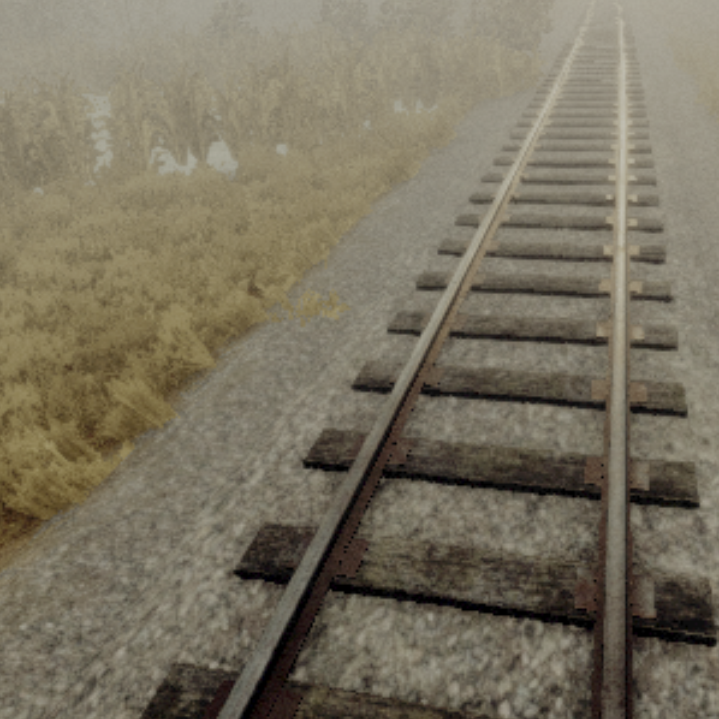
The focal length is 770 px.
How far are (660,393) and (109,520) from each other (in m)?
3.92

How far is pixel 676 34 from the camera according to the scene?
93.1 ft

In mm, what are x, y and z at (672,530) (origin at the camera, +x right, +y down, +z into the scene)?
(1805, 974, 4311)

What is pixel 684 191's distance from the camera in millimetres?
10410

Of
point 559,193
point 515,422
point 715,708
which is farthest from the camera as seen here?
point 559,193

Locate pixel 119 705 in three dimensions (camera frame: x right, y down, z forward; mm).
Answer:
(-1085, 1581, 3690)

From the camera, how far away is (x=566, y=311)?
7054mm

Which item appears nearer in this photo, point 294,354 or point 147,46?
point 294,354

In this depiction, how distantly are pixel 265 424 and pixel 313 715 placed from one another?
9.32 feet

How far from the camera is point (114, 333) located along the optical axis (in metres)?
7.57

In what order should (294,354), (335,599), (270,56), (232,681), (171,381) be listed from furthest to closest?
(270,56)
(171,381)
(294,354)
(335,599)
(232,681)

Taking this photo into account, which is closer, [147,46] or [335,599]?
[335,599]

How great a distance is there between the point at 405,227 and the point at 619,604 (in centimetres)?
721

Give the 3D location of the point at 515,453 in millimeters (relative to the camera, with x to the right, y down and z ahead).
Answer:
(1046, 611, 5028)

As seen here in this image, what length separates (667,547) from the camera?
421cm

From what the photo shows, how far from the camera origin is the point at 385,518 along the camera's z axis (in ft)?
15.3

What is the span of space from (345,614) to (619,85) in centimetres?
1747

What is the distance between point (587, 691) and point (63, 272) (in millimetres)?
8337

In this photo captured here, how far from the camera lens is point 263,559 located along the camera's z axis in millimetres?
4371

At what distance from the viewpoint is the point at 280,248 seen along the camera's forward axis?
9783mm

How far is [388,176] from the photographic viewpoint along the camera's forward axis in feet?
44.2

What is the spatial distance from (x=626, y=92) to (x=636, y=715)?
17028 mm

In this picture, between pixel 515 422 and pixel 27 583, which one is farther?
pixel 515 422
